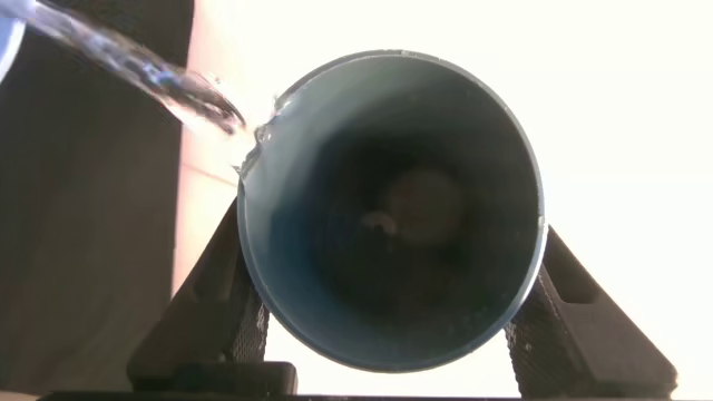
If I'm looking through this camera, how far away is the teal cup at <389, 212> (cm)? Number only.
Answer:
14.4
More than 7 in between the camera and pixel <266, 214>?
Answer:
no
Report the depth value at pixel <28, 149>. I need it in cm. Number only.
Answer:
22.2
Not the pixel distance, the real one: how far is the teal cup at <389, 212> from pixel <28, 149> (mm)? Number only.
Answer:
232
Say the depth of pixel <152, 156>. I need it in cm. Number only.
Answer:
33.4
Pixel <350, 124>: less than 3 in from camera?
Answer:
no
